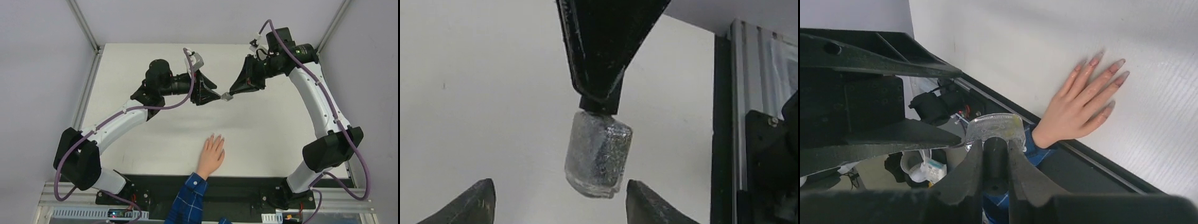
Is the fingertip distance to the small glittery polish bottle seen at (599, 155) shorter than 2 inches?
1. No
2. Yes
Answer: 2. Yes
